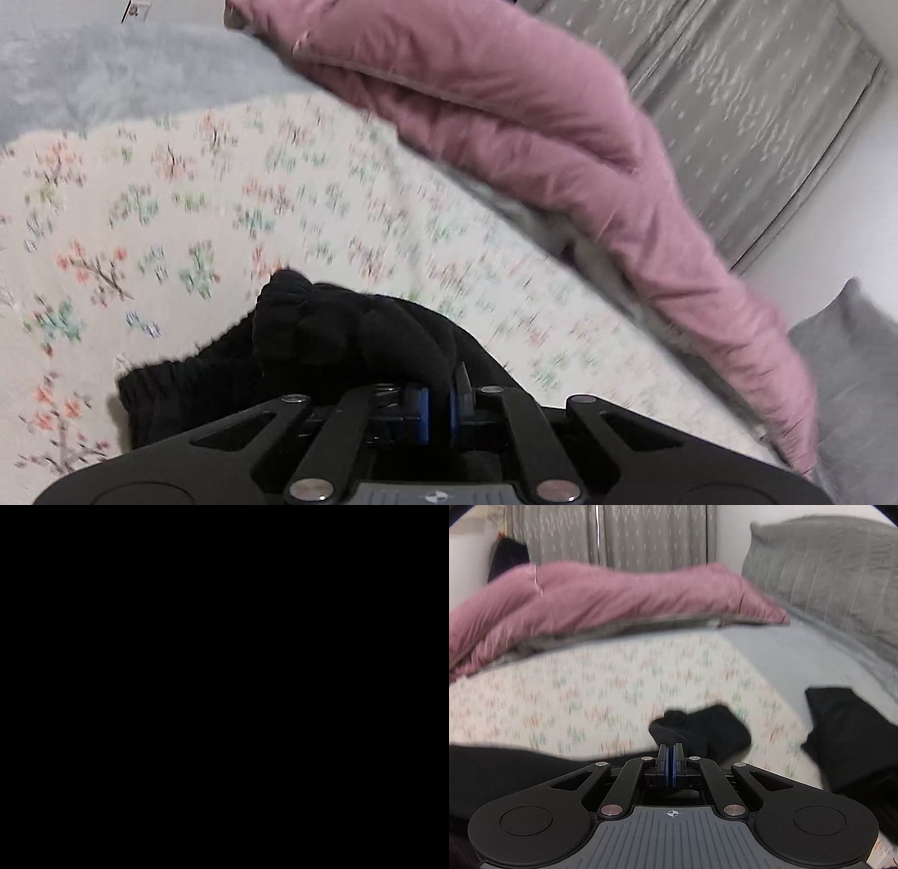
1. how much behind the surface at (751, 665) is the grey pillow @ (828, 575)
Use cm. Return JSON.
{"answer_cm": 13.5}
2. how much behind the surface at (501, 681) is the surface at (836, 602)
Use cm. Return JSON.
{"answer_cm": 14.4}
3. how much behind the surface at (562, 839) is the surface at (825, 768)
Use cm. Return JSON.
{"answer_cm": 18.5}
4. how much behind the surface at (540, 817) is the surface at (525, 630)
Use cm. Return JSON.
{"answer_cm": 51.5}
